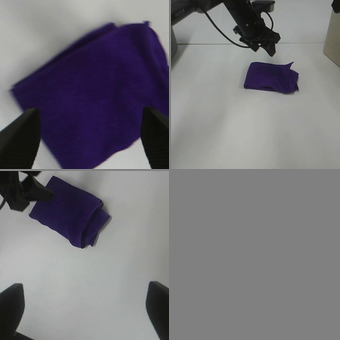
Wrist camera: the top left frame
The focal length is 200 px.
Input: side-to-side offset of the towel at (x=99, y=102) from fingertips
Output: right 0.5 inches
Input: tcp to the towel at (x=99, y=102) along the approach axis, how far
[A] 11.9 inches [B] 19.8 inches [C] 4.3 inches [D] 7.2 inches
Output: [C]
